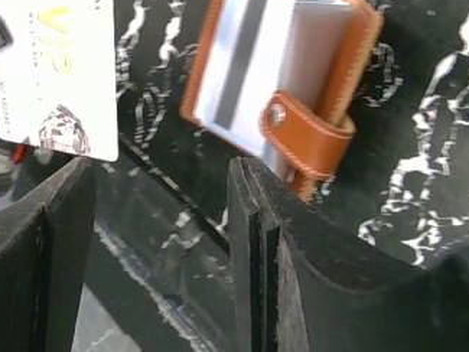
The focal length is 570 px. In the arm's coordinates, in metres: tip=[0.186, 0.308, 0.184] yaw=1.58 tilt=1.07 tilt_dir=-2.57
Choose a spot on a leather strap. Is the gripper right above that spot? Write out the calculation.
Leather strap: pixel (313, 144)
Spot straight below the gripper: (325, 141)
Error right in the image ≈ -0.004 m
Error up in the image ≈ -0.002 m
Image right, in the arm's axes = (cos(yaw), sin(yaw)) = (cos(1.58), sin(1.58)) = (-0.009, 1.000)
Image up, in the arm's axes = (-sin(yaw), cos(yaw)) = (-1.000, -0.009)
Move = error right · image right + error up · image up = -0.004 · (-0.009, 1.000) + (-0.002) · (-1.000, -0.009) = (0.002, -0.004) m
New position = tip + move = (0.186, 0.308) + (0.002, -0.004) = (0.188, 0.304) m
Distance to move = √(0.002² + (-0.004)²) = 0.004 m
Lined up (within 0.02 m)? 0.004 < 0.02, so yes
